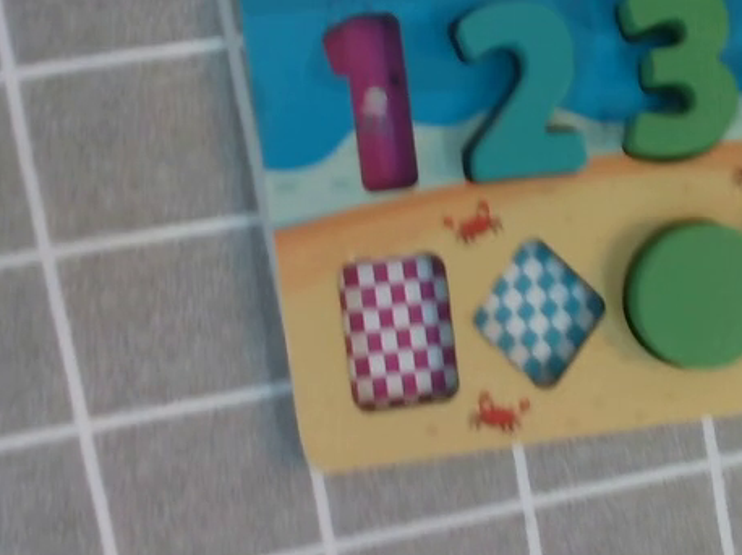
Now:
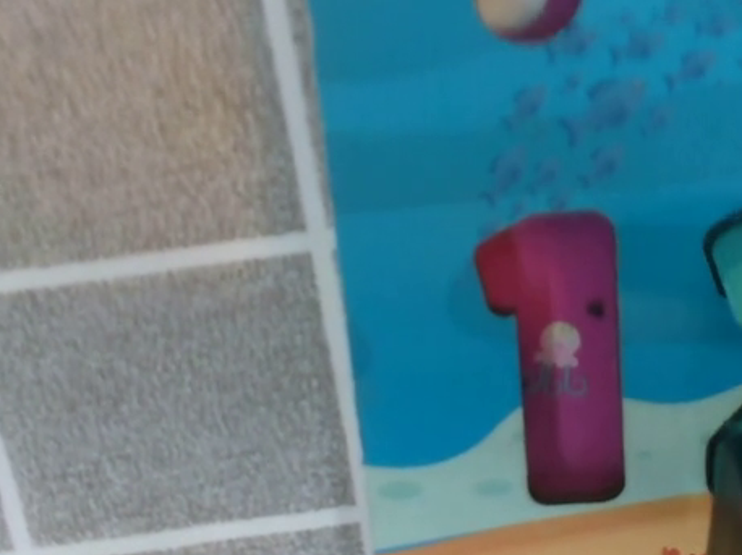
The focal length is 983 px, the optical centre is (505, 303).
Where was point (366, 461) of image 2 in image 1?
[265, 169]
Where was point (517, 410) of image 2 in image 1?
[353, 133]
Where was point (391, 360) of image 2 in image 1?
[278, 102]
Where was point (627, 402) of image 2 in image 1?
[415, 124]
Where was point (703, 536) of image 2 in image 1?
[465, 208]
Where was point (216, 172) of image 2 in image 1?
[171, 3]
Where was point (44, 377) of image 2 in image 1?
[63, 130]
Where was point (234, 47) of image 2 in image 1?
out of view
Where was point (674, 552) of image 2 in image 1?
[450, 220]
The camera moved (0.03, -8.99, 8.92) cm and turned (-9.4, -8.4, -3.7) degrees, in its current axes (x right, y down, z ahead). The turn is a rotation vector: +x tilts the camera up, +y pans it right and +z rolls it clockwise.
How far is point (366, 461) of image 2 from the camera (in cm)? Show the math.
Match in image 1: (265, 169)
Lens distortion: small
Corrected for the turn = (265, 169) rotated by (9.4, 8.4, 3.7) degrees = (422, -6)
Parallax in y = -6 - 461 = -467 px
Pixels from centre = -6 - 303 = -309 px
Depth = (focal length · move down - pixels from centre · move ahead) / parallax = (983 · (-8.99) - (-309) · 8.92) / (-467) = (-8837.17 - (-2756.28)) / (-467) = -6080.89 / (-467) = 13.0 cm
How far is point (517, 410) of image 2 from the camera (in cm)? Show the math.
Match in image 1: (353, 133)
Lens distortion: small
Corrected for the turn = (353, 133) rotated by (9.4, 8.4, 3.7) degrees = (512, -42)
Parallax in y = -42 - 410 = -452 px
Pixels from centre = -42 - 303 = -345 px
Depth = (focal length · move down - pixels from centre · move ahead) / parallax = (983 · (-8.99) - (-345) · 8.92) / (-452) = (-8837.17 - (-3077.4)) / (-452) = -5759.77 / (-452) = 12.7 cm
